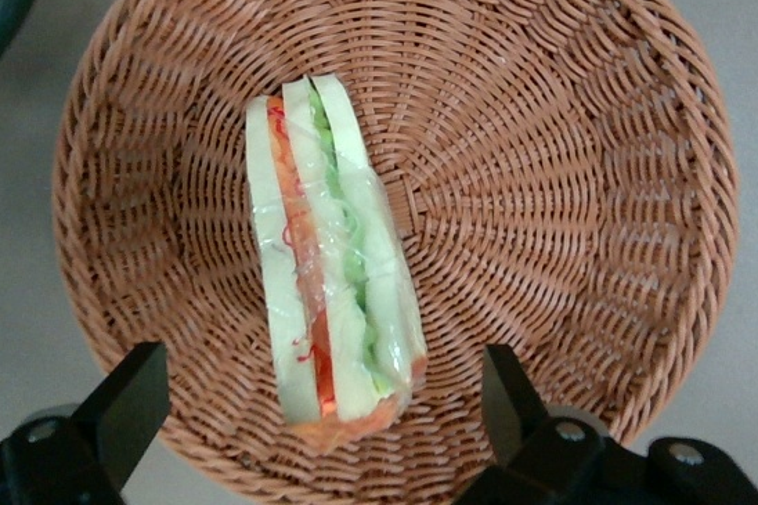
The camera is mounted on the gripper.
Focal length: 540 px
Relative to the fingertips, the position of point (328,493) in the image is lower.
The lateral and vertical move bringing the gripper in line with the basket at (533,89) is 91 mm right and 79 mm up.
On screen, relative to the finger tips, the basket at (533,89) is higher.
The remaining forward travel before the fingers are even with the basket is 106 mm.
